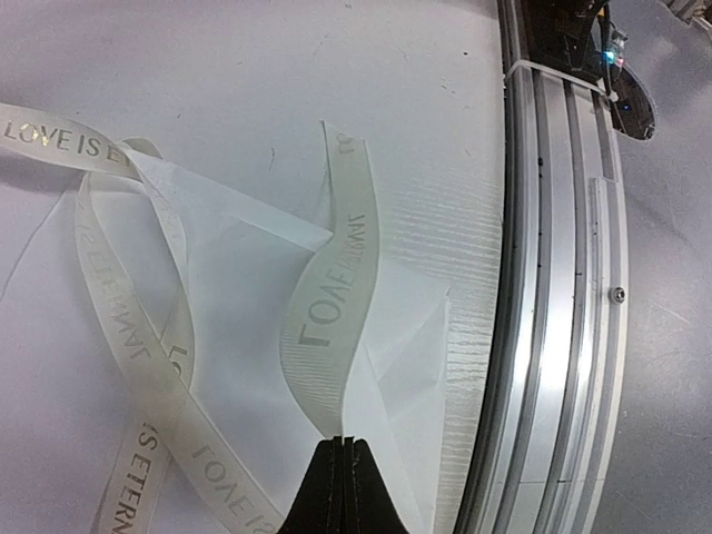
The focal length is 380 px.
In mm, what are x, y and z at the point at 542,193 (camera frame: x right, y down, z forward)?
(127, -44, 222)

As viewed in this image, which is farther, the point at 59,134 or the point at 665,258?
the point at 665,258

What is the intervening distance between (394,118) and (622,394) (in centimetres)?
23.8

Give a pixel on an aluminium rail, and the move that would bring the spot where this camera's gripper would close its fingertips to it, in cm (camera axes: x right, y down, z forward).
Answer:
[556,278], offset (12.8, -4.1, 11.4)

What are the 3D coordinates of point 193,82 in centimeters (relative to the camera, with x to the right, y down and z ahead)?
(-10.8, -12.4, 23.1)

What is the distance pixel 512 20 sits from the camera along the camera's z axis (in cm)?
26.5

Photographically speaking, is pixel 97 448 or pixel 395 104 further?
pixel 395 104

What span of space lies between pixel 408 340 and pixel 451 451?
0.230 feet

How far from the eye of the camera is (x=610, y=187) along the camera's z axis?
22.4 cm

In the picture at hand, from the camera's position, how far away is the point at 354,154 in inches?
8.95

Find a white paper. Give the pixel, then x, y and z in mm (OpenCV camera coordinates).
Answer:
[414,334], at (38, 41, 206)

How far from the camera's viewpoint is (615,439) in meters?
0.184

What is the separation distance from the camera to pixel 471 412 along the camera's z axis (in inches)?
7.79

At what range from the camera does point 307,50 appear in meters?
0.244

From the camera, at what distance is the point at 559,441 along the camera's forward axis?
0.606 feet

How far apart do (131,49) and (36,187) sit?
0.130m

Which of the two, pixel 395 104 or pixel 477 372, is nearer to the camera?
pixel 477 372

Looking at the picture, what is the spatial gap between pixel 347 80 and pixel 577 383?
0.247 m

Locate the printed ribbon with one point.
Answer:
[334, 300]

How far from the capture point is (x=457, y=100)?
245 millimetres
